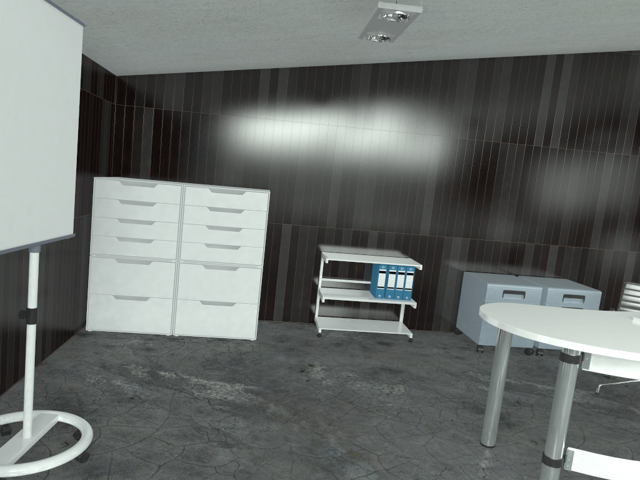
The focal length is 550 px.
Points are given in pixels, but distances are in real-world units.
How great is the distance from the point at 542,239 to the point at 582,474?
2.74m

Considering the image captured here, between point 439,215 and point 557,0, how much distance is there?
6.93ft

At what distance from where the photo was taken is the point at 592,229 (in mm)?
5095

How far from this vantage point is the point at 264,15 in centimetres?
314

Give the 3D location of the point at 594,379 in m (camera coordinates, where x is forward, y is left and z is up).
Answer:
(4.15, -2.05, -1.04)

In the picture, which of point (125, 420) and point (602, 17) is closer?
point (125, 420)

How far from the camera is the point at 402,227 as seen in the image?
492 cm

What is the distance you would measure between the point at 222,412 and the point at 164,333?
1.45 m

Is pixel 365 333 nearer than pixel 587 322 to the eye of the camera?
No

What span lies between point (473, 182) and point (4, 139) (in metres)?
3.89

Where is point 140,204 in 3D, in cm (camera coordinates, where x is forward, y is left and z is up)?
(466, 151, 30)

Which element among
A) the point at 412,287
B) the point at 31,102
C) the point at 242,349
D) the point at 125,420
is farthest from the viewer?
the point at 412,287

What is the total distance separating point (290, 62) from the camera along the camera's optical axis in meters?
4.50

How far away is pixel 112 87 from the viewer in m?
4.46

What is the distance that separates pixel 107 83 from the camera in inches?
170

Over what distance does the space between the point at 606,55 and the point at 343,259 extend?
2.98 m

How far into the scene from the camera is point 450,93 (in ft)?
15.8

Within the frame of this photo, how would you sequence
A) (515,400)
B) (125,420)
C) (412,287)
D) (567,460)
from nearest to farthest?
(567,460), (125,420), (515,400), (412,287)

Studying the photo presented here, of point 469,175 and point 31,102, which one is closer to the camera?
point 31,102

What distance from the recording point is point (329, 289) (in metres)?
4.84

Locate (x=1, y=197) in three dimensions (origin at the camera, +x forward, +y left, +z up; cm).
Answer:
(195, 112, 15)

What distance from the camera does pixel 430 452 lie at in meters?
2.79

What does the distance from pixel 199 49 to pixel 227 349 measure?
84.4 inches
